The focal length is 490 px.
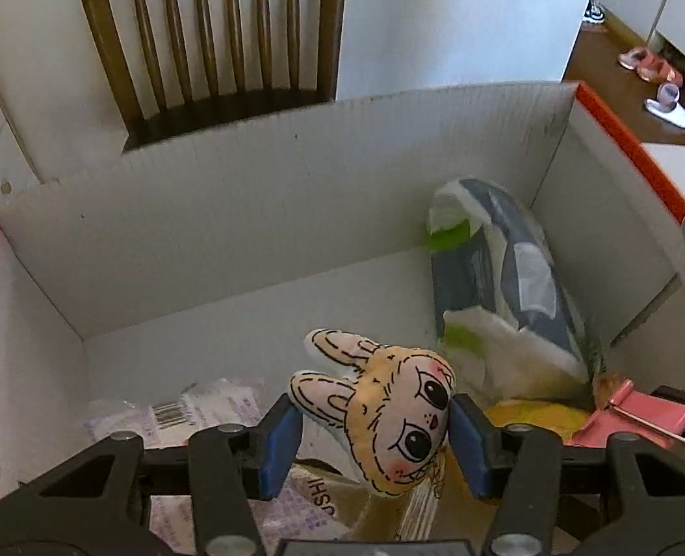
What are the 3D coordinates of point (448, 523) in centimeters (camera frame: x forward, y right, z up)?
(18.7, 4.5, -10.6)

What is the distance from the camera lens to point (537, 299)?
0.182 m

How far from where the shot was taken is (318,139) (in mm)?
192

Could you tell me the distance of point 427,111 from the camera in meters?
0.197

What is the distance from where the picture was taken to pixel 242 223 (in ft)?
0.702

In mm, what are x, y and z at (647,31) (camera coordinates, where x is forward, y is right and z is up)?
(1879, 1523, 1275)

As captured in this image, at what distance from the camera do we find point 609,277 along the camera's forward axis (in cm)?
22.3

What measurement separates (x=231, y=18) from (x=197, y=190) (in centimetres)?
75.3

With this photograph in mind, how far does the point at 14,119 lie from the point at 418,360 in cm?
103.3

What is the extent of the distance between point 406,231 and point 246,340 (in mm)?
102

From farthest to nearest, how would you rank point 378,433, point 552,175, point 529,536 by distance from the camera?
point 552,175
point 378,433
point 529,536

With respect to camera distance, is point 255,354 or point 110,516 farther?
point 255,354

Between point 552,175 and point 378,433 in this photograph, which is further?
point 552,175

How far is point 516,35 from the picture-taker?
3.131 feet

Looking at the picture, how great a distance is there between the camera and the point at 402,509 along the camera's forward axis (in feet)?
0.596

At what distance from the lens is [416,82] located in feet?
3.350

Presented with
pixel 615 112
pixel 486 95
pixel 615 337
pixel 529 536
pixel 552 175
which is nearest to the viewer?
pixel 529 536

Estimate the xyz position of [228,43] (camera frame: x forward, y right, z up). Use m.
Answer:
(0.826, -0.220, 0.441)

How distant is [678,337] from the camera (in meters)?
0.181

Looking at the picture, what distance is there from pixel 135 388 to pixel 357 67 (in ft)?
2.933

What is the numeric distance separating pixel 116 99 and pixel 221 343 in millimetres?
751

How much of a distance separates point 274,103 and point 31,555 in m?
0.917

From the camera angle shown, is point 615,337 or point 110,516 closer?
point 110,516
